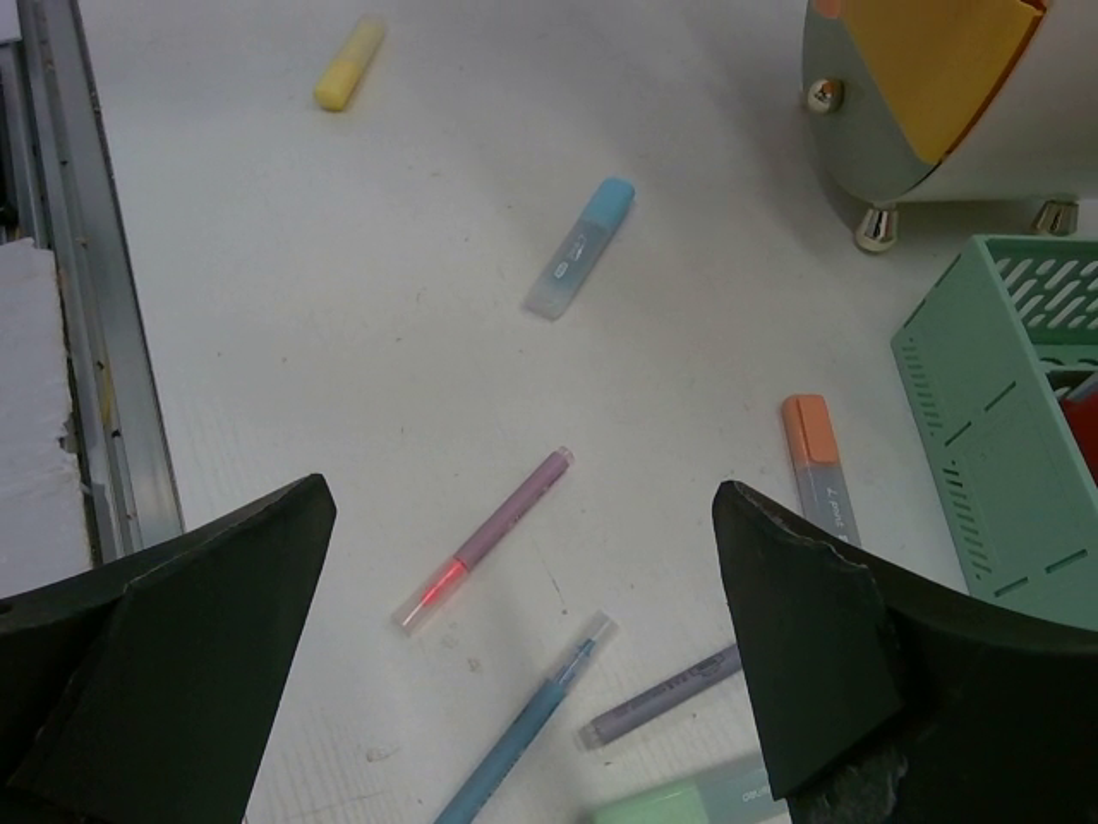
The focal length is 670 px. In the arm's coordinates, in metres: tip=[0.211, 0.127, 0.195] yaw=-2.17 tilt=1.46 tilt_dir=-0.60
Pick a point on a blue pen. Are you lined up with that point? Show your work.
Blue pen: pixel (524, 721)
Spot straight below the gripper: (509, 676)
Error right in the picture ≈ 0.006 m
Error up in the picture ≈ -0.020 m
Picture right, in the arm's axes = (cos(yaw), sin(yaw)) = (cos(-2.17), sin(-2.17)) = (-0.564, -0.826)
Picture up, in the arm's axes = (-sin(yaw), cos(yaw)) = (0.826, -0.564)
Move = error right × picture right + error up × picture up = 0.006 × (-0.564, -0.826) + (-0.020) × (0.826, -0.564) = (-0.020, 0.006) m
Target = tip + move = (0.211, 0.127) + (-0.020, 0.006) = (0.191, 0.133) m
Distance to move = √((-0.020)² + 0.006²) = 0.021 m
Lined up (within 0.02 m)? 0.021 ≥ 0.02, so no
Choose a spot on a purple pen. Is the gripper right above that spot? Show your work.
Purple pen: pixel (659, 694)
Spot straight below the gripper: (509, 676)
Error right in the picture ≈ 0.066 m
Error up in the picture ≈ -0.007 m
Picture right, in the arm's axes = (cos(yaw), sin(yaw)) = (cos(-2.17), sin(-2.17)) = (-0.564, -0.826)
Picture up, in the arm's axes = (-sin(yaw), cos(yaw)) = (0.826, -0.564)
Move = error right × picture right + error up × picture up = 0.066 × (-0.564, -0.826) + (-0.007) × (0.826, -0.564) = (-0.043, -0.051) m
Target = tip + move = (0.211, 0.127) + (-0.043, -0.051) = (0.168, 0.076) m
Distance to move = √((-0.043)² + (-0.051)²) = 0.067 m
Lined up (within 0.02 m)? 0.067 ≥ 0.02, so no
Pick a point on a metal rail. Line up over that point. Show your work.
Metal rail: pixel (86, 308)
Spot straight below the gripper: (509, 676)
Error right in the picture ≈ -0.271 m
Error up in the picture ≈ 0.214 m
Picture right, in the arm's axes = (cos(yaw), sin(yaw)) = (cos(-2.17), sin(-2.17)) = (-0.564, -0.826)
Picture up, in the arm's axes = (-sin(yaw), cos(yaw)) = (0.826, -0.564)
Move = error right × picture right + error up × picture up = -0.271 × (-0.564, -0.826) + 0.214 × (0.826, -0.564) = (0.330, 0.103) m
Target = tip + move = (0.211, 0.127) + (0.330, 0.103) = (0.541, 0.230) m
Distance to move = √(0.330² + 0.103²) = 0.346 m
Lined up already (within 0.02 m)? 0.346 ≥ 0.02, so no
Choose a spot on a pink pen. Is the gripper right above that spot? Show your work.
Pink pen: pixel (484, 536)
Spot straight below the gripper: (509, 676)
Error right in the picture ≈ -0.015 m
Error up in the picture ≈ 0.064 m
Picture right, in the arm's axes = (cos(yaw), sin(yaw)) = (cos(-2.17), sin(-2.17)) = (-0.564, -0.826)
Picture up, in the arm's axes = (-sin(yaw), cos(yaw)) = (0.826, -0.564)
Move = error right × picture right + error up × picture up = -0.015 × (-0.564, -0.826) + 0.064 × (0.826, -0.564) = (0.061, -0.024) m
Target = tip + move = (0.211, 0.127) + (0.061, -0.024) = (0.272, 0.103) m
Distance to move = √(0.061² + (-0.024)²) = 0.066 m
Lined up (within 0.02 m)? 0.066 ≥ 0.02, so no
